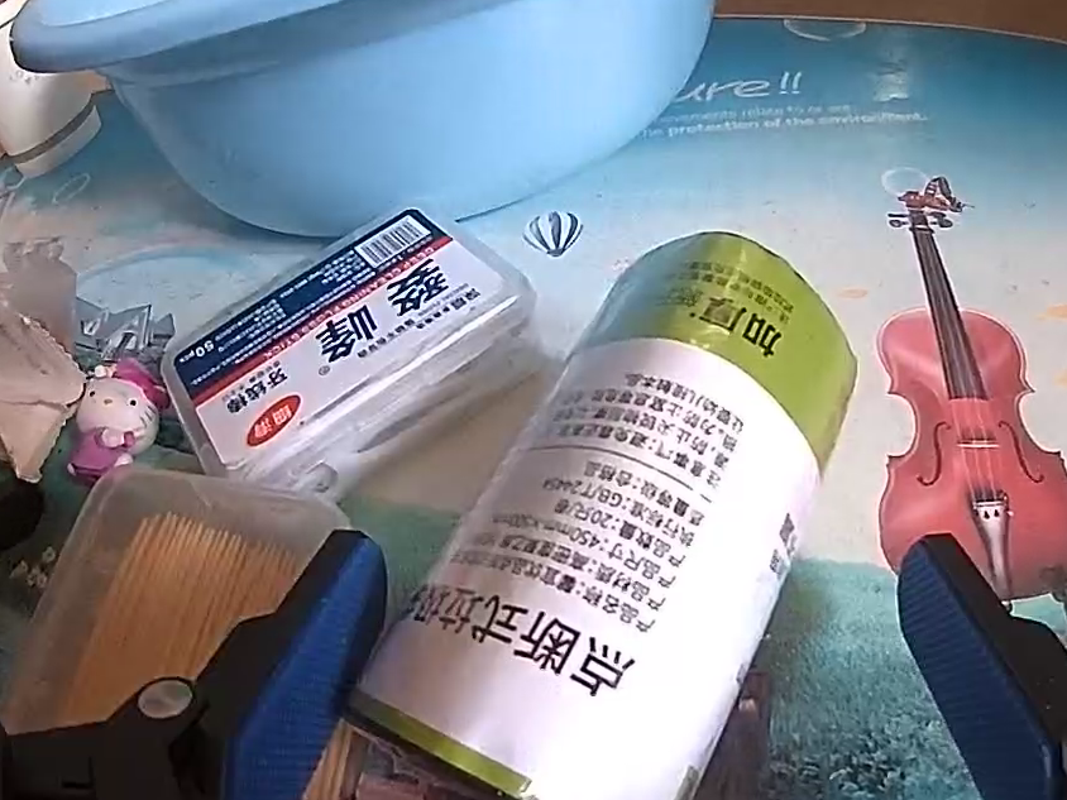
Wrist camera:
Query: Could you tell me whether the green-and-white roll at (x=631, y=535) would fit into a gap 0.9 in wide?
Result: No
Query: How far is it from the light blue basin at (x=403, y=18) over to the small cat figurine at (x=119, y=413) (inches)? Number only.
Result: 4.5
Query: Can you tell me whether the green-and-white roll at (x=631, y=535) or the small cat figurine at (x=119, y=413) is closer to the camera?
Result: green-and-white roll
